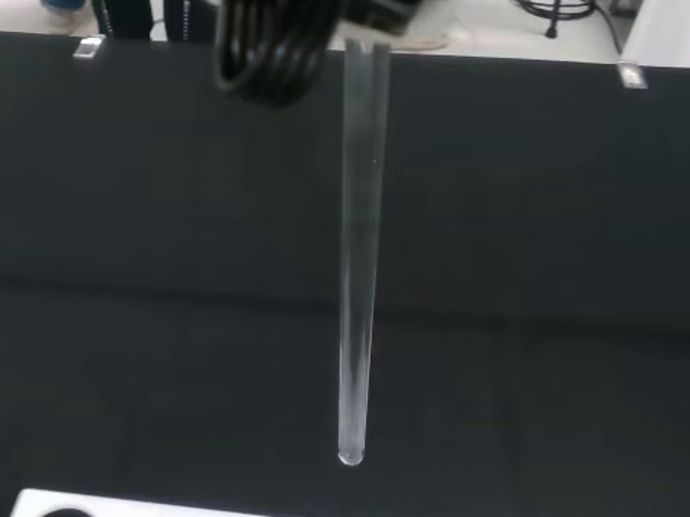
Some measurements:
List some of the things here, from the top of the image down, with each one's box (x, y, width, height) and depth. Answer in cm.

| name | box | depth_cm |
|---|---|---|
| silver metal clip | [74, 35, 32, 25] | 84.9 |
| silver metal clip | [617, 61, 31, 29] | 81.6 |

